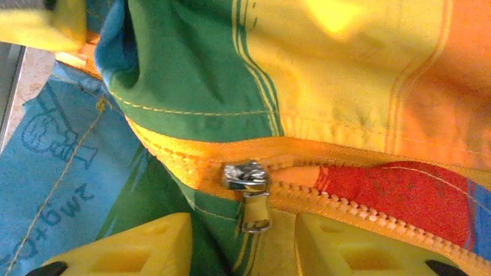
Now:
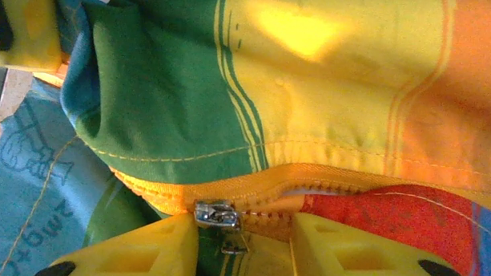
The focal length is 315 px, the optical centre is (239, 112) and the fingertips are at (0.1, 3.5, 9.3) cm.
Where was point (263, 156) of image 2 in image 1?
[280, 123]
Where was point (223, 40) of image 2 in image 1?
[240, 18]
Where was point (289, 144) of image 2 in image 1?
[298, 120]
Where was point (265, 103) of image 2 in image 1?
[277, 79]
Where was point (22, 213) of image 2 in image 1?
[41, 193]
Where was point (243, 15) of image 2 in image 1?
out of view
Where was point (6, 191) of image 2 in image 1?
[25, 170]
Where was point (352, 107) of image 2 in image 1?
[356, 87]
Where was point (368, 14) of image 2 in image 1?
out of view
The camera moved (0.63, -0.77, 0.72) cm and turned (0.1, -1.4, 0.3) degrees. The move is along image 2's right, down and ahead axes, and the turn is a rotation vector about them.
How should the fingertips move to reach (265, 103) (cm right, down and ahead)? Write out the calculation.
In image 1: (277, 79)
Lens distortion: small
Without the rotation = (277, 79) rotated by (-0.1, 1.4, -0.3) degrees = (285, 79)
Parallax in y = 79 - 103 = -24 px
Pixels from centre = 79 - 112 = -33 px
Depth = (focal length · move down - pixels from centre · move ahead) / parallax = (315 · (-0.77) - (-33) · 0.72) / (-24) = (-242.55 - (-23.76)) / (-24) = -218.79 / (-24) = 9.1 cm
Right of the camera = (x - centre x) · depth / focal length = (265 - 239) · 9.1 / 315 = 0.8 cm
Down from the camera = (y - centre y) · depth / focal length = (103 - 112) · 9.1 / 315 = -0.3 cm
Offset = (right, down, depth) - fingertips = (0.8, -0.3, 9.1) - (0.1, 3.5, 9.3) = (0.7, -3.8, -0.2) cm
Between the fingers? no
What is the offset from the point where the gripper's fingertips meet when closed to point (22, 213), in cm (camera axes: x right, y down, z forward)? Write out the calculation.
In image 1: (41, 193)
Lens distortion: small
Without the rotation = (41, 193) rotated by (-0.1, 1.4, -0.3) degrees = (52, 193)
Parallax in x = 52 - 22 = 30 px
Pixels from centre = 52 - 239 = -187 px
Depth = (focal length · move right - pixels from centre · move ahead) / parallax = (315 · 0.63 - (-187) · 0.72) / 30 = (198.45 - (-134.64)) / 30 = 333.09 / 30 = 11.1 cm
Right of the camera ≈ -7.8 cm
Down from the camera ≈ 3.6 cm
Offset = (right, down, depth) - fingertips = (-7.8, 3.6, 11.1) - (0.1, 3.5, 9.3) = (-7.9, 0.1, 1.8) cm
Between the fingers? no
